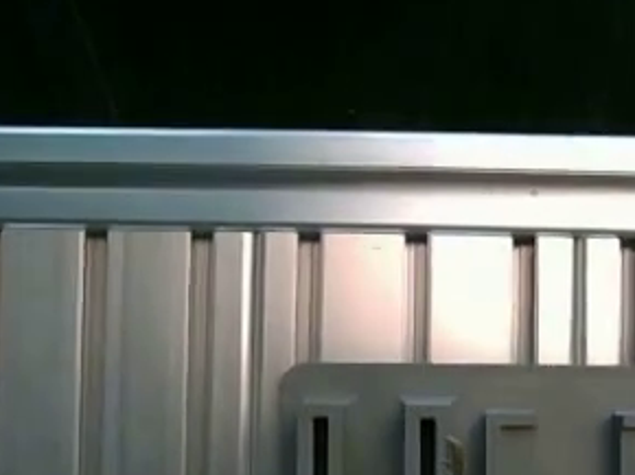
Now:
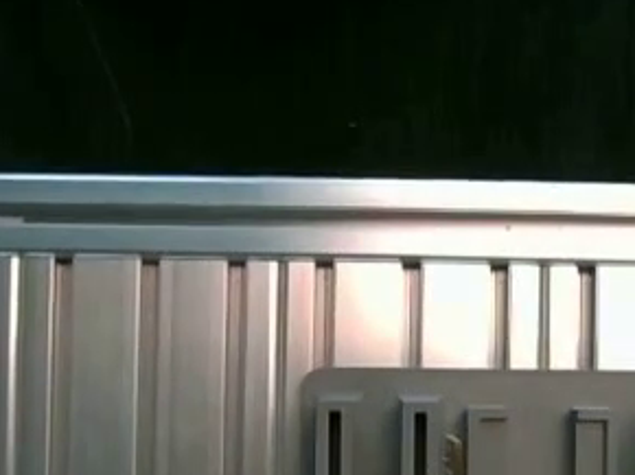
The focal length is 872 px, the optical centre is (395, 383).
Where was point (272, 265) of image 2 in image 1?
[246, 238]
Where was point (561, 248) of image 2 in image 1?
[600, 217]
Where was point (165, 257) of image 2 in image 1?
[114, 227]
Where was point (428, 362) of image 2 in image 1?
[436, 356]
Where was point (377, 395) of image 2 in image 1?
[374, 397]
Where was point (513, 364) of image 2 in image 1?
[541, 359]
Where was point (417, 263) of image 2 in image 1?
[423, 235]
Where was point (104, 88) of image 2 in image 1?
[87, 71]
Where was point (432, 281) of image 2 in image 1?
[442, 257]
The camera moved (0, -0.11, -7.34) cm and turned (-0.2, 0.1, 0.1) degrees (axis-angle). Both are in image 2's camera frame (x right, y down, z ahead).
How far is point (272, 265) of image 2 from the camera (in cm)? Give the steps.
Same point in image 1: (246, 238)
Lens distortion: small
Corrected for the turn = (246, 238) rotated by (0.2, -0.1, -0.1) degrees = (244, 235)
Disparity in y = 235 − 265 = -30 px
Pixels from centre = 235 − 383 = -148 px
Depth = (focal length × move down − pixels from centre × move ahead) ÷ disparity = (872 × (-0.11) − (-148) × (-7.34)) ÷ (-30) = (-95.92 − 1086.32) ÷ (-30) = -1182.24 ÷ (-30) = 39.4 cm
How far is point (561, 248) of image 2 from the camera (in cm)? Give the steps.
Same point in image 1: (600, 217)
Lens distortion: small
Corrected for the turn = (600, 217) rotated by (0.2, -0.1, -0.1) degrees = (598, 214)
Disparity in x = 598 − 561 = 37 px
Pixels from centre = 598 − 395 = 203 px
Depth = (focal length × move right − pixels from centre × move ahead) ÷ disparity = (872 × 0 − 203 × (-7.34)) ÷ 37 = (0 − (-1490.02)) ÷ 37 = 1490.02 ÷ 37 = 40.3 cm
